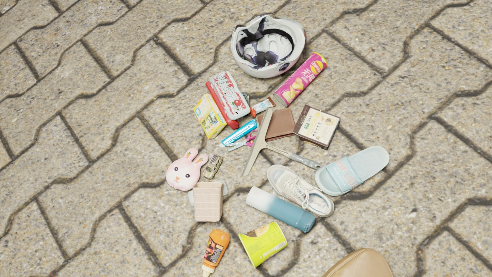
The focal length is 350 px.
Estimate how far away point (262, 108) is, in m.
1.237
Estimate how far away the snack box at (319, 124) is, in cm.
118.0
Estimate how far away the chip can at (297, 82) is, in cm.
124.2
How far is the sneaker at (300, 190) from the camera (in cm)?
109.3
